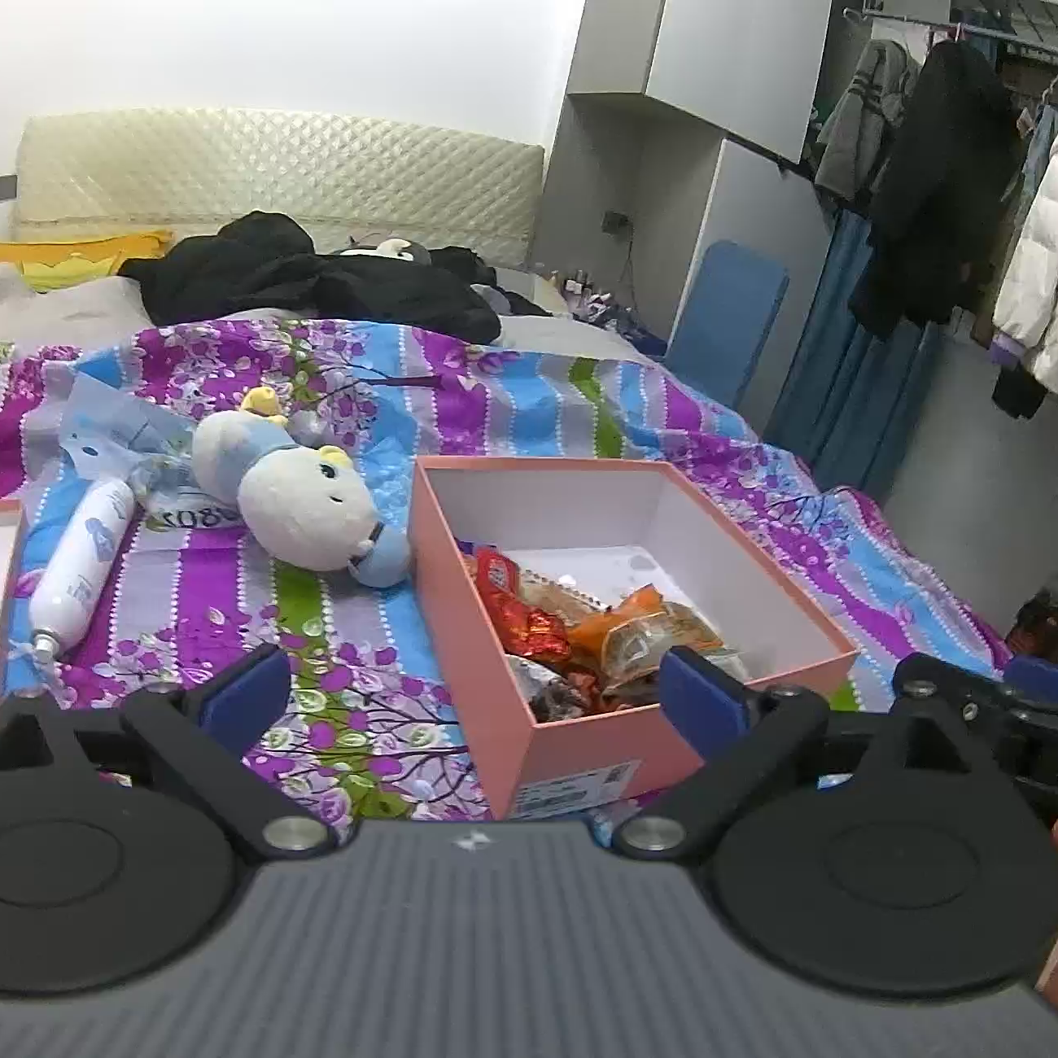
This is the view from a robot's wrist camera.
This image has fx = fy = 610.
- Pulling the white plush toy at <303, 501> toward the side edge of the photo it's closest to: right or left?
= left
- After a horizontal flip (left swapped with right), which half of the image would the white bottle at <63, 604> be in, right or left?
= right
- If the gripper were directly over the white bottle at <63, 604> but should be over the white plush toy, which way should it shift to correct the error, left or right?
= right
